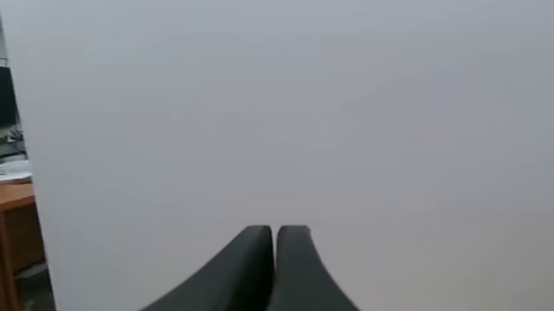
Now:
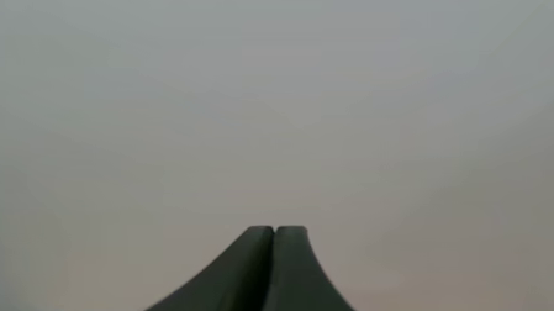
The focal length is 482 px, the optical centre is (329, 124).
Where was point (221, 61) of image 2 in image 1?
[344, 127]
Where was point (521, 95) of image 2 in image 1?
out of view
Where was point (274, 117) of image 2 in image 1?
[396, 181]
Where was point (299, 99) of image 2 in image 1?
[420, 162]
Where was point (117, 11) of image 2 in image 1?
[250, 86]
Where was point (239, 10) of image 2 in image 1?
[361, 79]
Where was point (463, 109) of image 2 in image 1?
out of view
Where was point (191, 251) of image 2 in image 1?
out of view
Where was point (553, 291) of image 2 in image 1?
out of view
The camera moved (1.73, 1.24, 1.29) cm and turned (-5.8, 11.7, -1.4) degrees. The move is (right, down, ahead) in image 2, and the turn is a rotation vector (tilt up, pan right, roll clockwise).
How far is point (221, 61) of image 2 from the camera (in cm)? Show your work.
Same point in image 1: (344, 127)
Lens distortion: small
With the camera's turn undone = (344, 127) rotated by (5.8, -11.7, 1.4) degrees = (245, 77)
Parallax in x = 245 - 221 = 24 px
Pixels from centre = 245 - 329 = -84 px
Depth = (focal length · move right - pixels from centre · move ahead) / parallax = (482 · 1.73 - (-84) · 1.29) / 24 = (833.86 - (-108.36)) / 24 = 942.22 / 24 = 39.3 cm
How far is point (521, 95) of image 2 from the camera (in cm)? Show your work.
Same point in image 1: out of view, so can't triangulate
Depth by eye ≈ 38.8 cm
